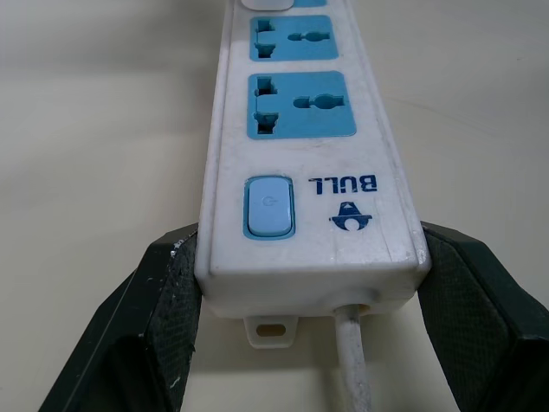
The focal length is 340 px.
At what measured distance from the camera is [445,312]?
0.07 m

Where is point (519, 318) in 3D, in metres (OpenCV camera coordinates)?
(0.042, 0.019, 0.057)

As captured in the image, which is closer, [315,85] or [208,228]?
[208,228]

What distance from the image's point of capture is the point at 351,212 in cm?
8.5

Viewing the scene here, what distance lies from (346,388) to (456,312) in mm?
32

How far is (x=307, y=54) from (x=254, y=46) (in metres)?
0.02

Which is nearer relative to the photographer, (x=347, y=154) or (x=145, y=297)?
(x=145, y=297)

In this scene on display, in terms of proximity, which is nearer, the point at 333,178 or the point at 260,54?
the point at 333,178

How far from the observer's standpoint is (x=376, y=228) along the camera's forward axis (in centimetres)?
8.3

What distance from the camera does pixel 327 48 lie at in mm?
129

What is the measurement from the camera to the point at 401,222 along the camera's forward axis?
8.3 cm

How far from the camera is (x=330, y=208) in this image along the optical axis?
0.09 metres

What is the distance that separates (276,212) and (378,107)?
0.05 m

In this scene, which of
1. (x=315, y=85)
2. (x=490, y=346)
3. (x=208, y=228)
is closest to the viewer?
(x=490, y=346)

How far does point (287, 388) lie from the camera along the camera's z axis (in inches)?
3.67

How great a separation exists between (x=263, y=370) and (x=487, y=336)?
0.06m

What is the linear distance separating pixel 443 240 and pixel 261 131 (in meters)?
0.06

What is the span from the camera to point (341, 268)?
0.08m

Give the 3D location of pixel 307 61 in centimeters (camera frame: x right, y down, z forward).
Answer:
(1.2, -5.3, 12.4)

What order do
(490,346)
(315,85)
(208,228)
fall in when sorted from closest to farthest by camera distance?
(490,346)
(208,228)
(315,85)

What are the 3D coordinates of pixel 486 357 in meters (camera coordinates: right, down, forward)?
(0.039, 0.028, 0.062)

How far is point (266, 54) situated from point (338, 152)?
0.203 feet

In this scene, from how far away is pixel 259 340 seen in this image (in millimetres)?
95
